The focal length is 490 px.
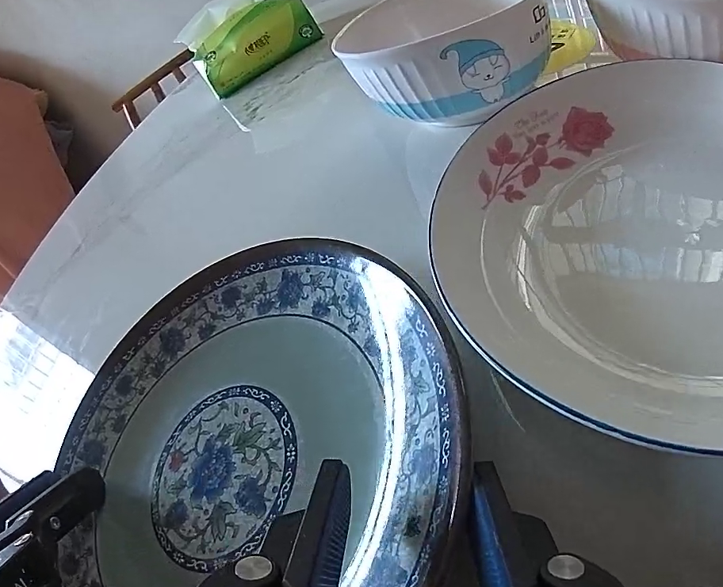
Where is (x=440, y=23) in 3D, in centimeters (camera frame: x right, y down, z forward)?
(4.1, -15.8, 24.9)

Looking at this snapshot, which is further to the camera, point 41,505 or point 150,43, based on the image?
point 150,43

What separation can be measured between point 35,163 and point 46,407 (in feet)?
6.694

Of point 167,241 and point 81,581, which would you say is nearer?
point 81,581

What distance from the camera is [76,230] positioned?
1.548 feet

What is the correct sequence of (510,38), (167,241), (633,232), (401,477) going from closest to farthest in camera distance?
(401,477)
(633,232)
(510,38)
(167,241)

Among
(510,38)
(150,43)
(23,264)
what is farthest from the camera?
(23,264)

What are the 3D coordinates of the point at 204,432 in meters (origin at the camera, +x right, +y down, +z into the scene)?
(-0.065, 0.055, 0.187)

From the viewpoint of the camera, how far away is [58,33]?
150.2 centimetres

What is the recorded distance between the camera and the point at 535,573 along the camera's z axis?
0.228 ft

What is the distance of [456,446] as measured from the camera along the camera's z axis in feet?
0.372

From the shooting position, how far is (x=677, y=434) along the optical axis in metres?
0.078

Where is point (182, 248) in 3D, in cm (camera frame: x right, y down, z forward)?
(-11.2, -3.0, 29.1)

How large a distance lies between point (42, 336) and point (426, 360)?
1.163ft

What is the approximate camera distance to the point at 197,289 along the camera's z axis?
0.727 feet

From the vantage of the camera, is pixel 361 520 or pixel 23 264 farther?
pixel 23 264

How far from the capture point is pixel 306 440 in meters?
0.160

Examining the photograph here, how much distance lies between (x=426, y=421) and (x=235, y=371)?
0.321ft

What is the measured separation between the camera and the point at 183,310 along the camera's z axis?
222 mm

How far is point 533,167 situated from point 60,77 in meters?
2.290

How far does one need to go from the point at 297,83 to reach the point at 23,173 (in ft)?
6.469

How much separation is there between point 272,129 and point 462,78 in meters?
0.196

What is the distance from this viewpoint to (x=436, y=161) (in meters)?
0.224
